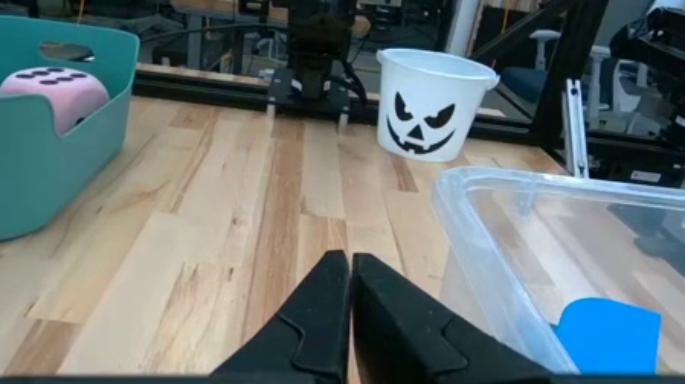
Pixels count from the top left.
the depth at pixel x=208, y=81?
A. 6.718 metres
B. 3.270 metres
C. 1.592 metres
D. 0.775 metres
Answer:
D.
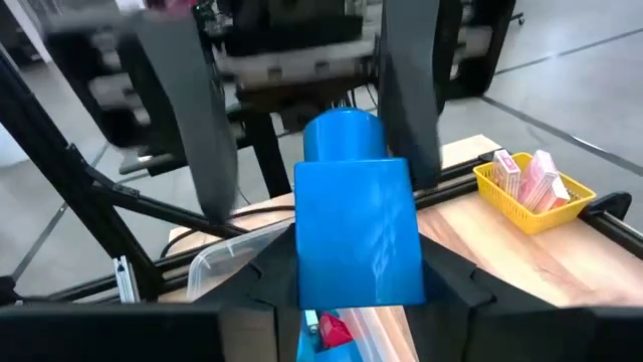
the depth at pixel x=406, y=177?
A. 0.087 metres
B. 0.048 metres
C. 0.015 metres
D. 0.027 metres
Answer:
A.
